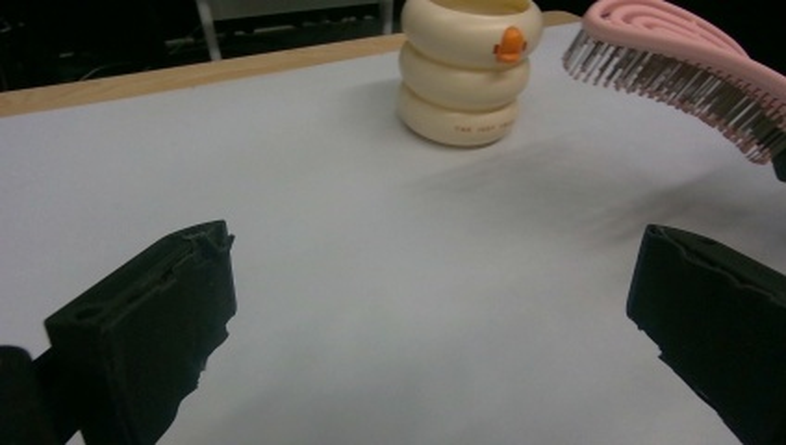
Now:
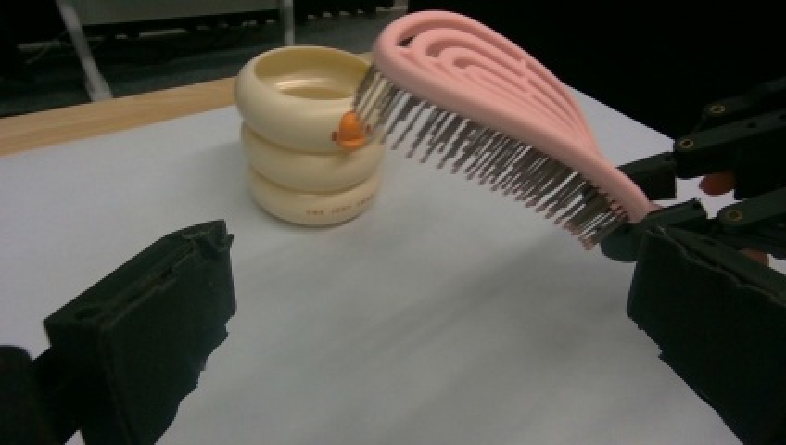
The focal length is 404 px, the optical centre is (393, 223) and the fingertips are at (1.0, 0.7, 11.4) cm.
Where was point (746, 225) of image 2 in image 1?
out of view
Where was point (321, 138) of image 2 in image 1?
[483, 50]
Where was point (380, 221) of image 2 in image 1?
[521, 145]
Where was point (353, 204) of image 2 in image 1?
[496, 126]
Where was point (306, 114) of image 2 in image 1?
[471, 27]
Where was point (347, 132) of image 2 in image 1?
[508, 46]
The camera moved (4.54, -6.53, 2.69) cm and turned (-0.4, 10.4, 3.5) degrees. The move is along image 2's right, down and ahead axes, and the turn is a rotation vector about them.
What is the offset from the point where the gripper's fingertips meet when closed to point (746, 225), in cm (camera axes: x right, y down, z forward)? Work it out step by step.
Match in image 1: out of view, so can't triangulate
Estimated depth ≈ 14.9 cm
Right of the camera ≈ 13.2 cm
Down from the camera ≈ 0.1 cm
Offset = (right, down, depth) - fingertips = (13.2, 0.1, 14.9) - (1.0, 0.7, 11.4) = (12.2, -0.6, 3.5) cm
Is that point where the fingertips would close? no
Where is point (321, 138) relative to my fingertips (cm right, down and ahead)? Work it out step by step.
Match in image 1: (483, 50)
Lens distortion: small
With the camera's turn undone = (483, 50) rotated by (0.4, -10.4, -3.5) degrees = (398, 47)
Shift in y = 47 - 138 = -91 px
Pixels from centre = 47 - 223 = -176 px
Depth = (focal length × move down - pixels from centre × move ahead) / shift = (404 × (-6.53) - (-176) × 2.69) / (-91) = (-2638.12 - (-473.44)) / (-91) = -2164.68 / (-91) = 23.8 cm
Right of the camera = (x - centre x) × depth / focal length = (321 - 393) × 23.8 / 404 = -4.2 cm
Down from the camera = (y - centre y) × depth / focal length = (138 - 223) × 23.8 / 404 = -5.0 cm
Offset = (right, down, depth) - fingertips = (-4.2, -5.0, 23.8) - (1.0, 0.7, 11.4) = (-5.2, -5.7, 12.4) cm
Is that point where the fingertips would close? no
